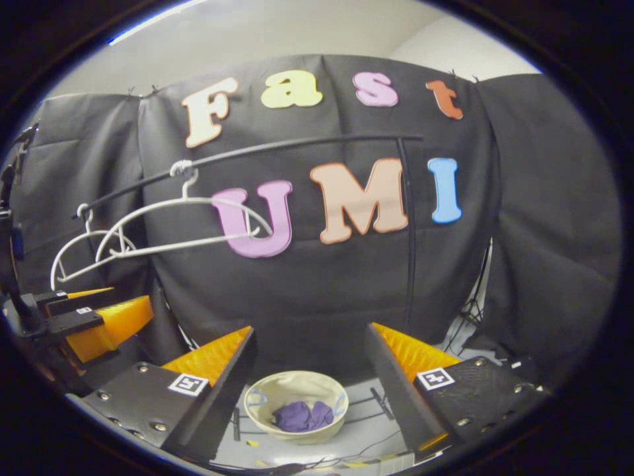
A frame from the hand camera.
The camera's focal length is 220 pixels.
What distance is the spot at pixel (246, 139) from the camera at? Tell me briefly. The spot at pixel (246, 139) has a depth from the camera of 660 millimetres.
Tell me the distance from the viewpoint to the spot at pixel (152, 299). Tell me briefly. In this image, the depth of the spot at pixel (152, 299) is roughly 621 millimetres.
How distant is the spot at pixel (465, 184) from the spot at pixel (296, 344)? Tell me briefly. The distance from the spot at pixel (296, 344) to the spot at pixel (465, 184) is 1108 millimetres.
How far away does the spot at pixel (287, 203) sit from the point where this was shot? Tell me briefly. The estimated depth of the spot at pixel (287, 203) from the camera is 710 millimetres.
